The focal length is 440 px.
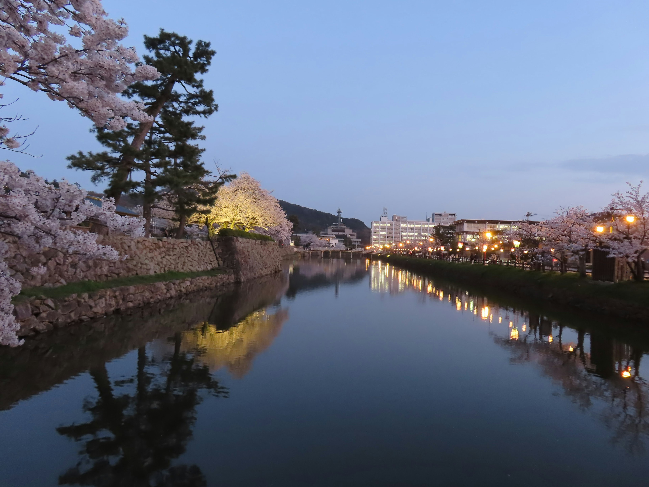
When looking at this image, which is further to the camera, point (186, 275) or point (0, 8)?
point (186, 275)

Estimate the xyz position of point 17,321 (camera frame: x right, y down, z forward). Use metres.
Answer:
(-6.00, 1.53, 8.64)

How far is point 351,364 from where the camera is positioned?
886 cm

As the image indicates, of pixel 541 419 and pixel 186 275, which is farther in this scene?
pixel 186 275

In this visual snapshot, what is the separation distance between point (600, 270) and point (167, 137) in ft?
62.3

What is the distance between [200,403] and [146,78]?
4.33 meters

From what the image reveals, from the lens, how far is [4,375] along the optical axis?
7012 millimetres

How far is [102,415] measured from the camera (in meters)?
5.68

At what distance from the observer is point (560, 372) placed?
8.68 meters

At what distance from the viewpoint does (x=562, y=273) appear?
2238 cm

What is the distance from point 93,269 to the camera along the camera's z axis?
12891mm

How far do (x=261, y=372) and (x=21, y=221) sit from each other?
16.7ft

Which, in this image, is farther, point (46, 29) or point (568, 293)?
point (568, 293)

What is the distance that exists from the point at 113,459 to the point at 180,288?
1378 centimetres

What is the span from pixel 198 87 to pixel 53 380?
1420 centimetres

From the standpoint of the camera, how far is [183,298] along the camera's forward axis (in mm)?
17031

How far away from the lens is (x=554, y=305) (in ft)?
63.8

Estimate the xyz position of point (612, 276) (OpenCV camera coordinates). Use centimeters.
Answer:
(1193, 135, 1825)

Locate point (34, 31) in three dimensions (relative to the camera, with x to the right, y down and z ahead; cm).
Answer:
(-262, -192, 399)

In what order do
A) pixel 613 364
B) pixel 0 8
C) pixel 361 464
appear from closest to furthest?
pixel 0 8, pixel 361 464, pixel 613 364

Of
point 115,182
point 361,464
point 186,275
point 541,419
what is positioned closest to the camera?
point 361,464

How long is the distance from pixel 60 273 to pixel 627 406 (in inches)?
490

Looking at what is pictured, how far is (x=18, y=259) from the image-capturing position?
1002 cm
